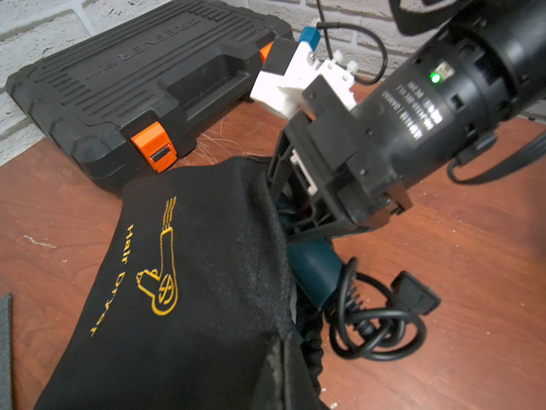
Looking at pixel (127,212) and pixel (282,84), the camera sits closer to pixel (282,84).
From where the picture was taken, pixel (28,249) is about 293 millimetres away.
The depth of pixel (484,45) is 96 millimetres.
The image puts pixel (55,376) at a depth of 183 millimetres.
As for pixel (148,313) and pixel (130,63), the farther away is pixel (130,63).
